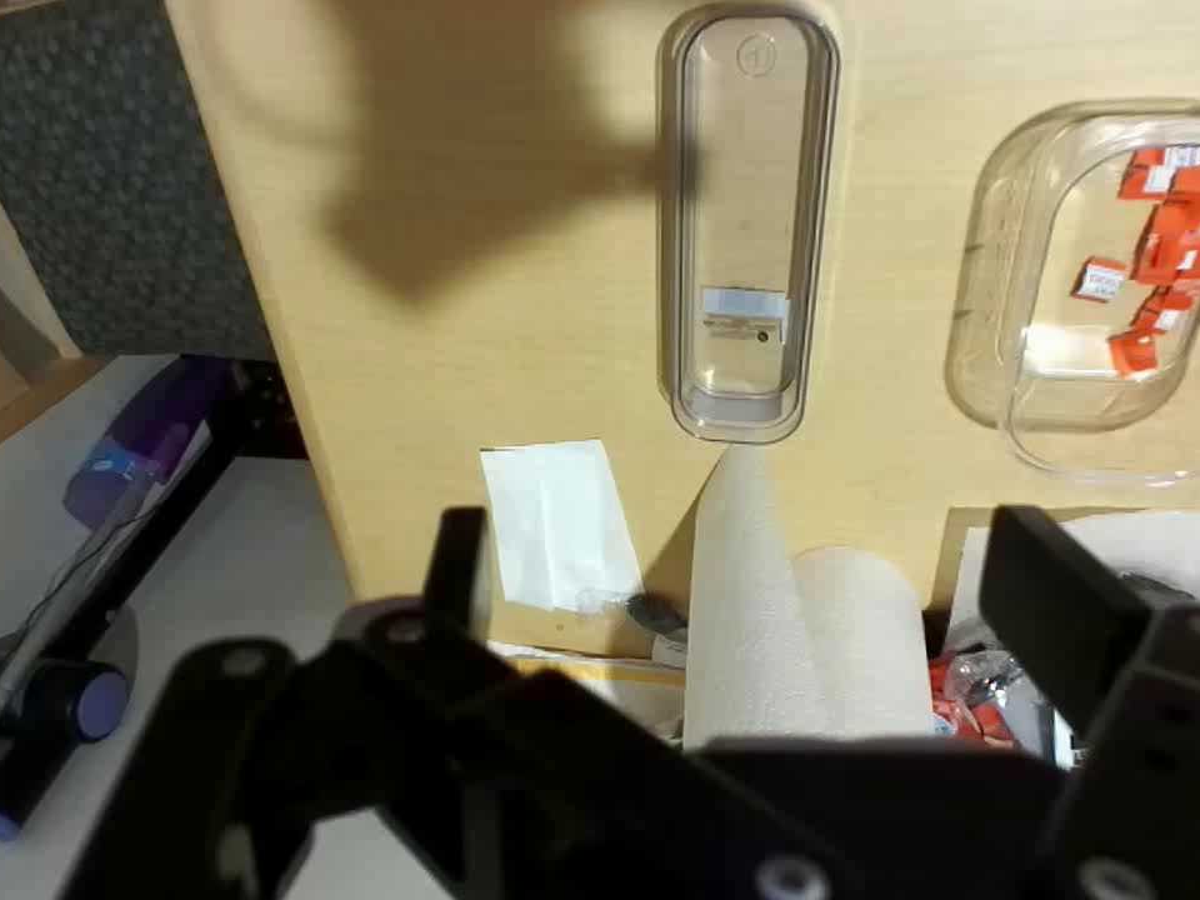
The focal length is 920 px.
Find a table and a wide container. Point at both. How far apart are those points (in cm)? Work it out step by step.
Table: pixel (565, 364), depth ≈ 63.4 cm
Wide container: pixel (1096, 218), depth ≈ 50.5 cm
Difference across the image ≈ 30.1 cm
Depth difference = 63.4 − 50.5 = 12.9 cm
Straight-line distance = √(difference across the image² + depth difference²) = √(30.1² + 12.9²) = 32.7 cm
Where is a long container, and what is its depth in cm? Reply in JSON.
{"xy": [753, 213], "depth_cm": 54.6}
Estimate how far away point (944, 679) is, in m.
0.670
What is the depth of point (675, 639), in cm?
76.0
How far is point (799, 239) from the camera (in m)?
0.548
